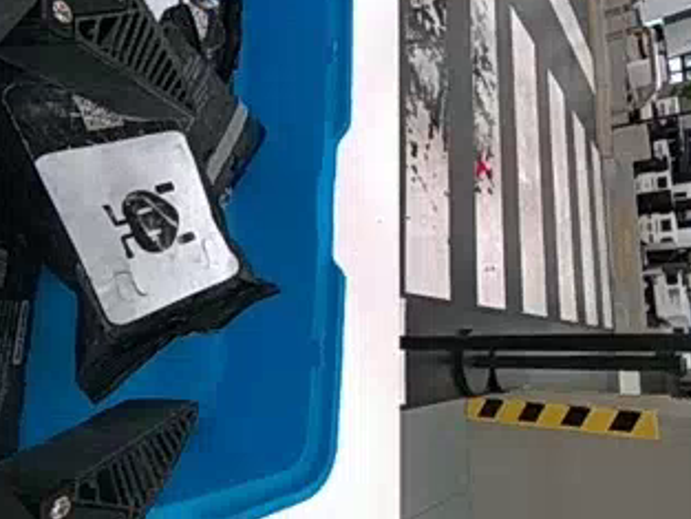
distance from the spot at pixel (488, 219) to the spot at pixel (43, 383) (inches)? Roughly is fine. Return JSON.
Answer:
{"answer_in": 102}
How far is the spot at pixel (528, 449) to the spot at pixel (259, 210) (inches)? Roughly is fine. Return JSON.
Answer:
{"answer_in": 82}
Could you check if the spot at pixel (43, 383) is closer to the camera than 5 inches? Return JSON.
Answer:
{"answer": false}
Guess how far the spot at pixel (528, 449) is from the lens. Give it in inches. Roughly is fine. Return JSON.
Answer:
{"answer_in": 79}
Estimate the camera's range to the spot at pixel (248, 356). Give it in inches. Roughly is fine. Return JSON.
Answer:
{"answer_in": 11}
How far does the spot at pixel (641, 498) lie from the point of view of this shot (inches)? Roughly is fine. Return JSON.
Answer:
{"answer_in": 68}
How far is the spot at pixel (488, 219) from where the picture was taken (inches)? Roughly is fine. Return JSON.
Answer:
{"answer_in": 103}
